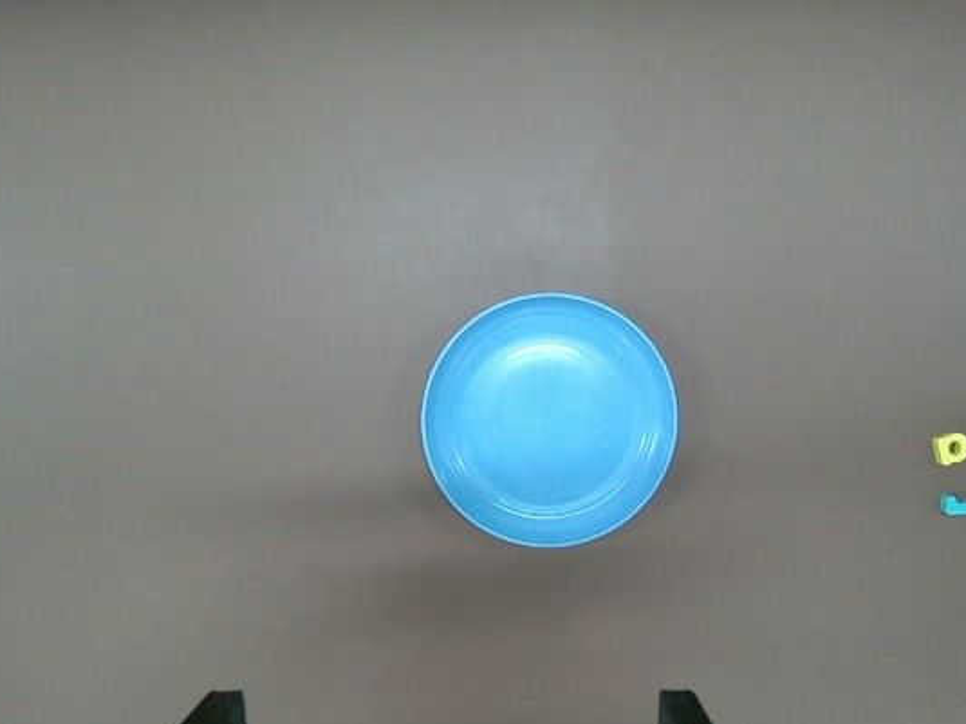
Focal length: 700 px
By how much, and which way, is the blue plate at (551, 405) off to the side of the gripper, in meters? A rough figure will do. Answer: Right: 0.05 m
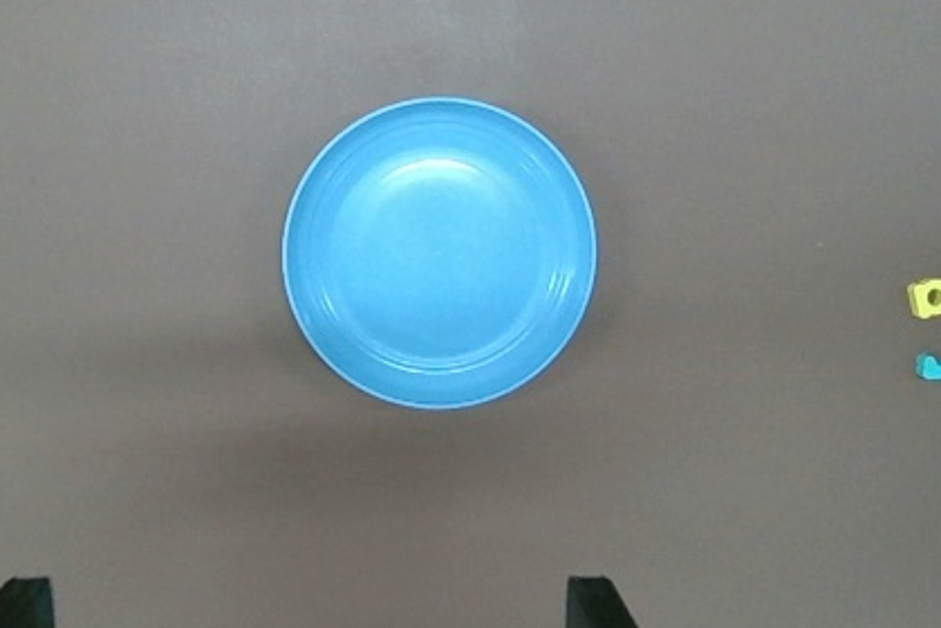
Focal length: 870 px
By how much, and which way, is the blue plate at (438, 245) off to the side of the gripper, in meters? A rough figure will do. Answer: Right: 0.06 m
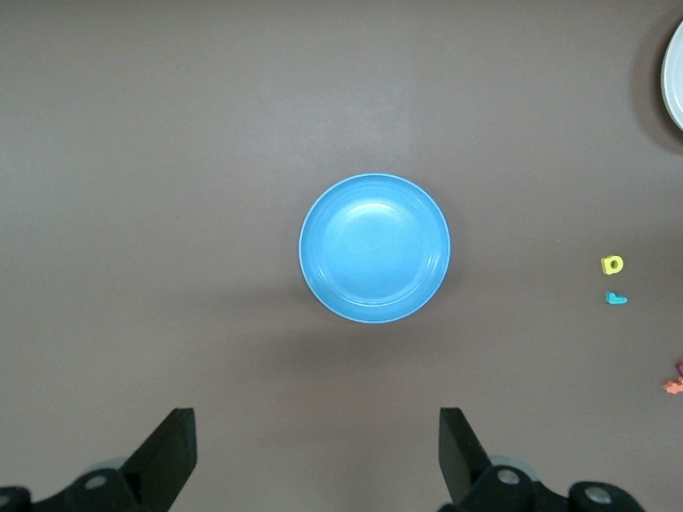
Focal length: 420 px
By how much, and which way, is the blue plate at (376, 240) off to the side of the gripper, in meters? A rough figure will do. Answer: Right: 0.05 m
